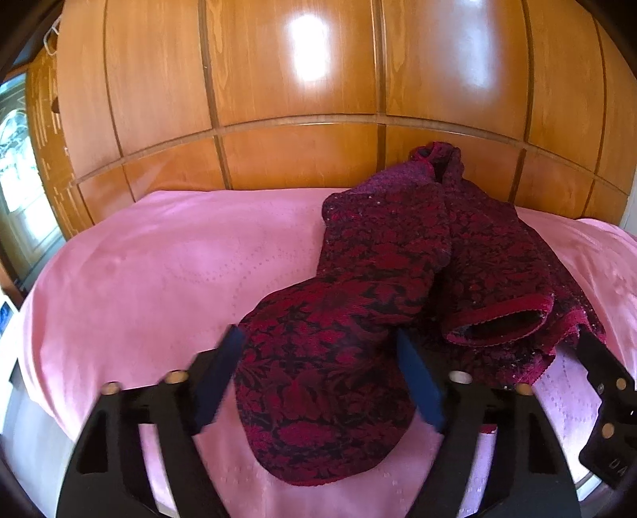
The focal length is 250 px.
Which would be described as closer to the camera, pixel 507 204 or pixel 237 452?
pixel 237 452

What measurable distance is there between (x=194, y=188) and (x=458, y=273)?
0.628 m

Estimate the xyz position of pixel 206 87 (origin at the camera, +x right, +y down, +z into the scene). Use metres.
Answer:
(-0.247, -0.399, 0.401)

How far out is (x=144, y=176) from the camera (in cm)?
54.9

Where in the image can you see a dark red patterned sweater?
(398, 248)

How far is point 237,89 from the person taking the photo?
40.8cm

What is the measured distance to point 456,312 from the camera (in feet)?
0.499

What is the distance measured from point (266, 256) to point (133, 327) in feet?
0.635

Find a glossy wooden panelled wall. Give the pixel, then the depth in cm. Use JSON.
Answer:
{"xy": [278, 79], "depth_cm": 39.5}

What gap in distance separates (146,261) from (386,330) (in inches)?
14.44

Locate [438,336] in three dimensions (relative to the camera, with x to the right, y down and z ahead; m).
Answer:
(0.093, 0.054, 0.167)

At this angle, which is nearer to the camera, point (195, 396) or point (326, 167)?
point (195, 396)

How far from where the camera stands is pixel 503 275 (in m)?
0.145

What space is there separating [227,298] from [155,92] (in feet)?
1.863

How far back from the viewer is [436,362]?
77mm

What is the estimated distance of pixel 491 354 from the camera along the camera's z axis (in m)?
0.141

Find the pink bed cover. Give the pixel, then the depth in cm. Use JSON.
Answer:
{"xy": [159, 259], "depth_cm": 32.1}

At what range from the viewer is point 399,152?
18.73 inches

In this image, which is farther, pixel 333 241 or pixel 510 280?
pixel 333 241

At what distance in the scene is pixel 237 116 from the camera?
17.75 inches
